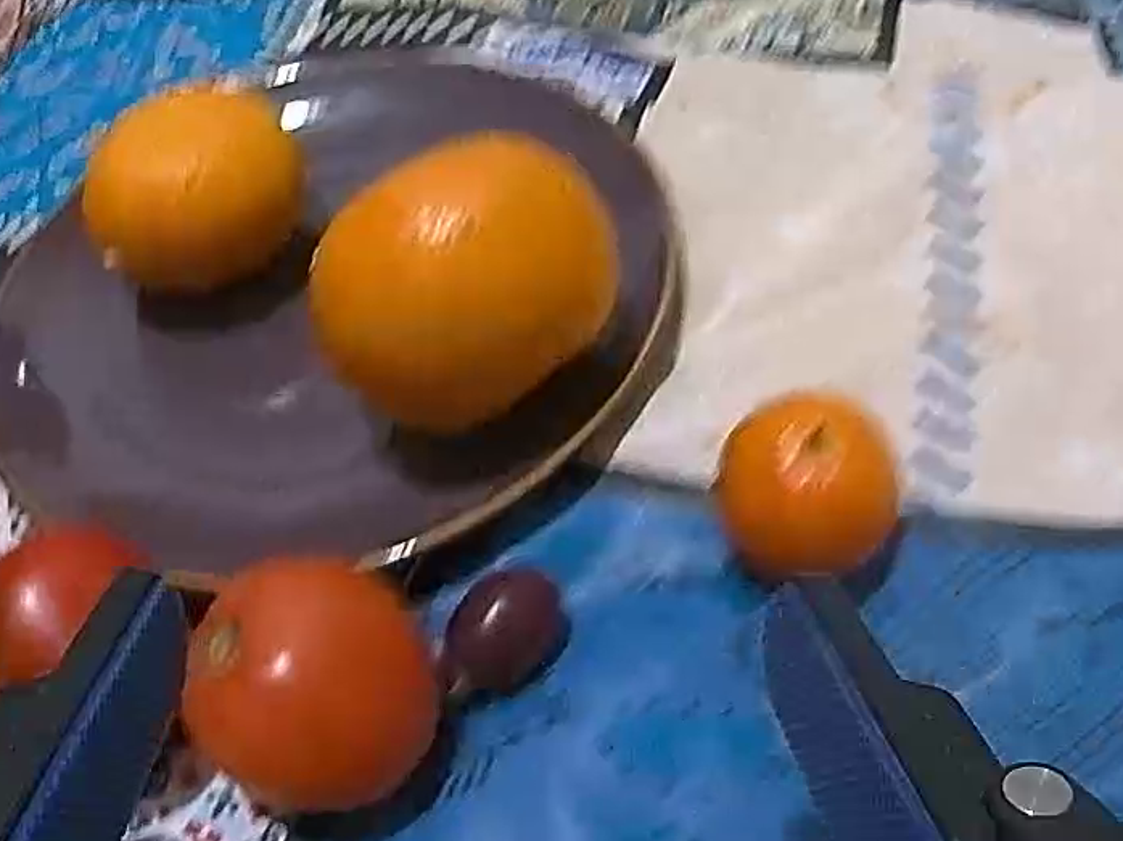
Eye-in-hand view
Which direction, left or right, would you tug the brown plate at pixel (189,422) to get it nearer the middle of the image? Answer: right
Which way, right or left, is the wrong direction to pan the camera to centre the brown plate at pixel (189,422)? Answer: right
